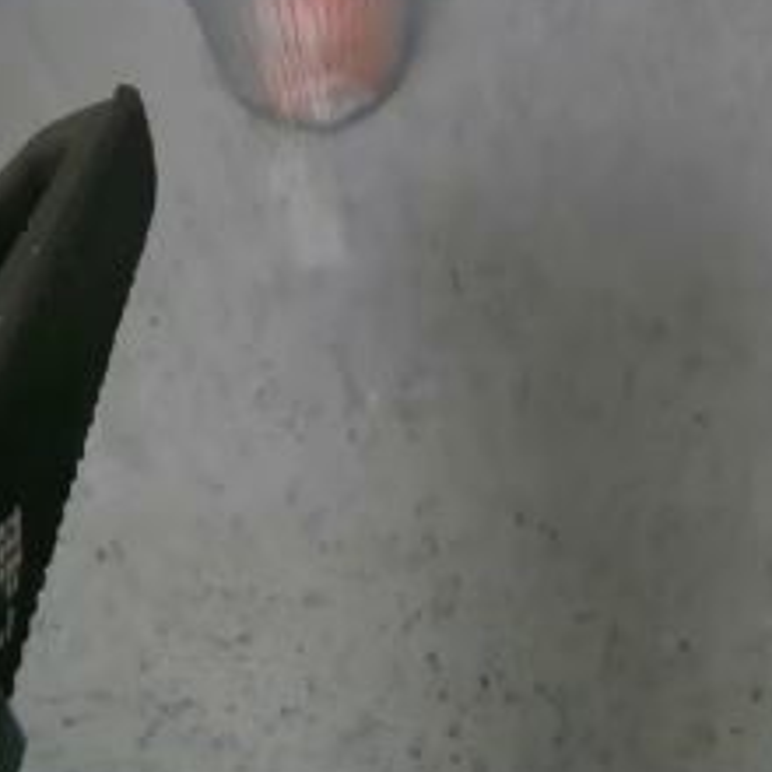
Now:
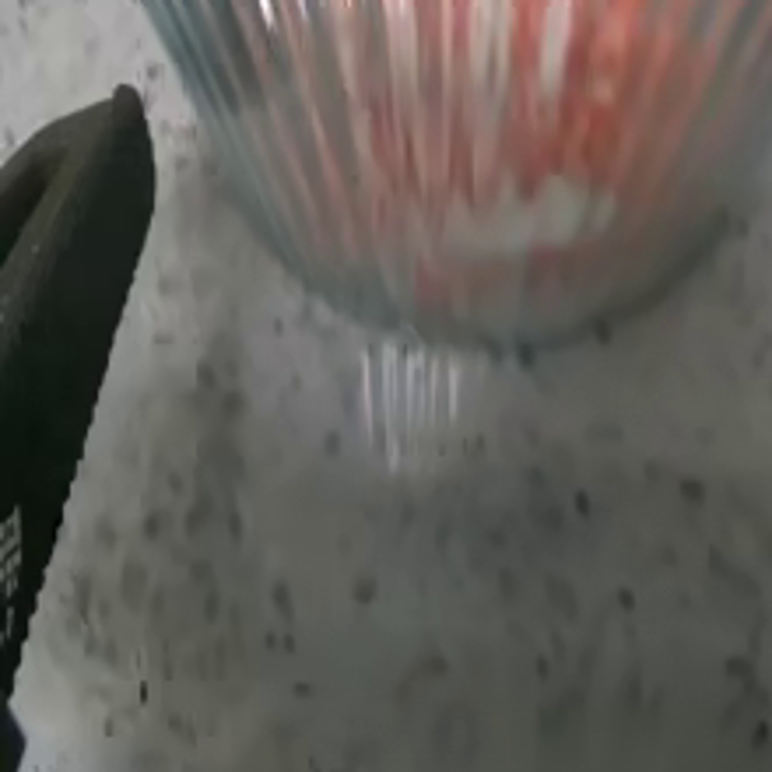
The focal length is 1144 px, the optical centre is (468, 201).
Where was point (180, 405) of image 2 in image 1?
[211, 161]
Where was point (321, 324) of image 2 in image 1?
[256, 131]
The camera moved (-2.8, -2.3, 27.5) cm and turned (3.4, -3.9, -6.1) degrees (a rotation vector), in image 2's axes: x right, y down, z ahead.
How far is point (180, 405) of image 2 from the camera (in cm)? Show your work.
Same point in image 1: (211, 161)
Lens distortion: small
Corrected for the turn = (211, 161) rotated by (-3.4, 3.9, 6.1) degrees = (294, 206)
Parallax in y = 206 − 405 = -199 px
Pixels from centre = 206 − 201 = 5 px
Depth = (focal length × move down − pixels from centre × move ahead) ÷ parallax = (1144 × (-2.3) − 5 × 27.5) ÷ (-199) = (-2631.2 − 137.5) ÷ (-199) = -2768.7 ÷ (-199) = 13.9 cm
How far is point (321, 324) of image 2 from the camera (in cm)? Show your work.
Same point in image 1: (256, 131)
Lens distortion: small
Corrected for the turn = (256, 131) rotated by (-3.4, 3.9, 6.1) degrees = (341, 181)
Parallax in y = 181 − 324 = -143 px
Pixels from centre = 181 − 201 = -20 px
Depth = (focal length × move down − pixels from centre × move ahead) ÷ parallax = (1144 × (-2.3) − (-20) × 27.5) ÷ (-143) = (-2631.2 − (-550)) ÷ (-143) = -2081.2 ÷ (-143) = 14.6 cm
